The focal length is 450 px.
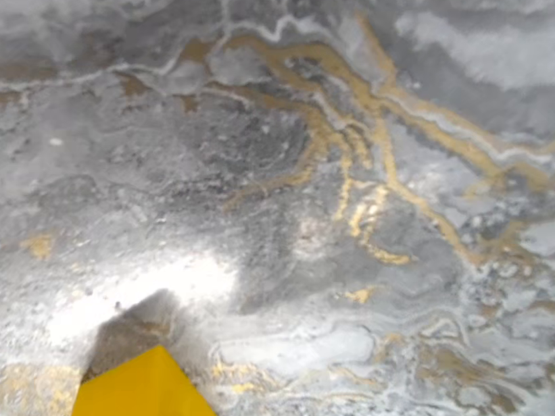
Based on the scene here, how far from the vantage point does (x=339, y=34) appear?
0.103m

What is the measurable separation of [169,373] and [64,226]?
0.048 meters

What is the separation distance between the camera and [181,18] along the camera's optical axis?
96 mm

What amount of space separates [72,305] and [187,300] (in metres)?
0.033

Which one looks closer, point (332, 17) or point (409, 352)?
point (332, 17)

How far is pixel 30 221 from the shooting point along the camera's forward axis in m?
0.107

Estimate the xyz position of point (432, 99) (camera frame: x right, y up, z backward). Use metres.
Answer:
(0.029, 0.021, -0.112)

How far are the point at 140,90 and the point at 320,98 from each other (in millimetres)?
39

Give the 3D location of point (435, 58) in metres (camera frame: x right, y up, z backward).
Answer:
(0.029, 0.028, -0.109)

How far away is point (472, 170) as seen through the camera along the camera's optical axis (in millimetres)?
119

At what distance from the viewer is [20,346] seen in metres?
0.120

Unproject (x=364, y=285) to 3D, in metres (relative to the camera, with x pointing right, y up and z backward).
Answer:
(0.019, -0.018, -0.127)

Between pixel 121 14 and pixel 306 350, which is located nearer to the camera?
pixel 121 14

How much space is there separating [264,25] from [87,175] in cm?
5.1

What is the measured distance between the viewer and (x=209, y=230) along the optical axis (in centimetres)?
11.5

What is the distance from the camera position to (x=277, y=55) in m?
0.103

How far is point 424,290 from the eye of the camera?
0.130m

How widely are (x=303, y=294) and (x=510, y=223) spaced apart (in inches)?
1.82

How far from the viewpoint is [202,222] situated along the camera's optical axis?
114mm
